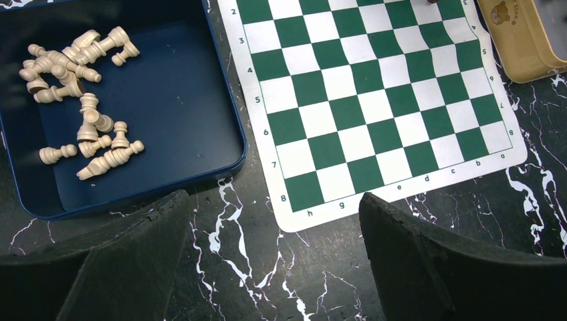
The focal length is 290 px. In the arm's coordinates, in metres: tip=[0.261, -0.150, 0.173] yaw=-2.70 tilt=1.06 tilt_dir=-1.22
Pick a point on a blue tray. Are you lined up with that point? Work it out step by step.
Blue tray: pixel (164, 93)
Where the gripper would land if lowered straight down: (251, 205)
Gap right in the image ≈ -0.095 m
Gap up in the image ≈ 0.118 m
Image right, in the arm's axes = (cos(yaw), sin(yaw)) = (cos(-2.70), sin(-2.70)) = (-0.904, -0.427)
Image up, in the arm's axes = (-sin(yaw), cos(yaw)) = (0.427, -0.904)
Move = gap right * image right + gap up * image up = -0.095 * (-0.904, -0.427) + 0.118 * (0.427, -0.904) = (0.136, -0.066) m
Goal = tip + move = (0.261, -0.150) + (0.136, -0.066) = (0.397, -0.216) m
Length of the move = sqrt(0.136^2 + (-0.066)^2) = 0.151 m
Lined up (within 0.02 m)? 0.151 >= 0.02, so no
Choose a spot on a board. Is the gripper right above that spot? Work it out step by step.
Board: pixel (382, 117)
Where the gripper would land if lowered straight down: (251, 205)
Gap right in the image ≈ 0.153 m
Gap up in the image ≈ 0.104 m
Image right, in the arm's axes = (cos(yaw), sin(yaw)) = (cos(-2.70), sin(-2.70)) = (-0.904, -0.427)
Image up, in the arm's axes = (-sin(yaw), cos(yaw)) = (0.427, -0.904)
Move = gap right * image right + gap up * image up = 0.153 * (-0.904, -0.427) + 0.104 * (0.427, -0.904) = (-0.094, -0.159) m
Goal = tip + move = (0.261, -0.150) + (-0.094, -0.159) = (0.167, -0.309) m
Length of the move = sqrt((-0.094)^2 + (-0.159)^2) = 0.185 m
Lined up (within 0.02 m)? 0.185 >= 0.02, so no
